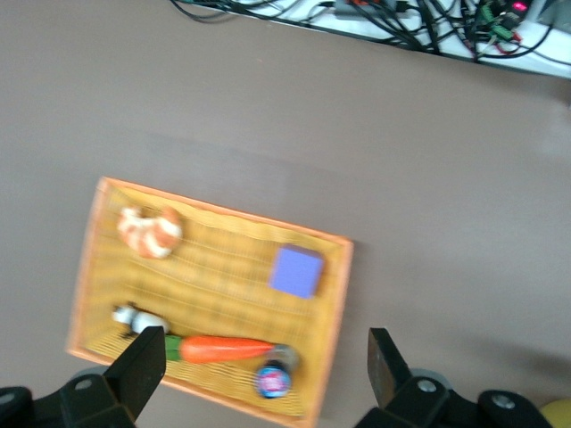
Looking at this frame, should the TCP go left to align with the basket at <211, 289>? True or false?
True.
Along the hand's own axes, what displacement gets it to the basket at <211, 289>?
4.6 inches to the left, then 3.6 inches down, then 15.7 inches forward.
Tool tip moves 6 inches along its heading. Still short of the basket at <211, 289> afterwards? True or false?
True.
